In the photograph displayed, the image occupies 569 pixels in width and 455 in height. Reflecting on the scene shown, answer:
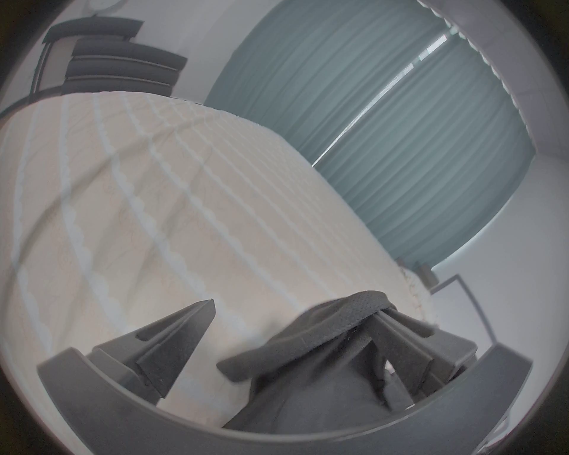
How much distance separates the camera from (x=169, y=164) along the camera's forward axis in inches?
7.78

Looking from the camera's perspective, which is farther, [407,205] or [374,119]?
[407,205]

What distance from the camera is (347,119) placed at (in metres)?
1.115

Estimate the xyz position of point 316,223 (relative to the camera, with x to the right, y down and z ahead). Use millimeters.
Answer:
(93, -11, 433)

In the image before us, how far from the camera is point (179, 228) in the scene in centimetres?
15.8

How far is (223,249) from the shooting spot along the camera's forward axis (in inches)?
7.23

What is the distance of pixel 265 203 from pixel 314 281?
18.1 cm

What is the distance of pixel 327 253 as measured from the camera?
0.367m

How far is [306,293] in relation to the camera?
23.3 cm

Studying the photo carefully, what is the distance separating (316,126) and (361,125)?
40.4 cm

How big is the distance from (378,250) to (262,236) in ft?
2.935

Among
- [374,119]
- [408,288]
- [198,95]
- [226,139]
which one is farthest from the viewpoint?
[198,95]

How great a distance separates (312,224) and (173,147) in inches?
14.41

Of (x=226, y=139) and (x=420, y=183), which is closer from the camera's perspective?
(x=226, y=139)

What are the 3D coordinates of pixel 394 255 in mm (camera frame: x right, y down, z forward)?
(1171, 303, 1403)

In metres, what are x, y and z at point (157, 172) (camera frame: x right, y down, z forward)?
(-0.180, -0.078, 0.174)

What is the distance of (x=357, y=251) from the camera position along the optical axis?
0.553 metres

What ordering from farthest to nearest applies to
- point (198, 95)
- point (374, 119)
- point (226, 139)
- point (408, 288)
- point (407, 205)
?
1. point (198, 95)
2. point (407, 205)
3. point (374, 119)
4. point (408, 288)
5. point (226, 139)

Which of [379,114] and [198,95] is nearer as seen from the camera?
[379,114]

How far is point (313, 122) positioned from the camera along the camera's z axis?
122.6 cm

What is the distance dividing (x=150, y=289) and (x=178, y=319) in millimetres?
78

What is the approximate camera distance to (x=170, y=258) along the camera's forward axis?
133 millimetres

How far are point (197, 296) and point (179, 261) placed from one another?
40 millimetres
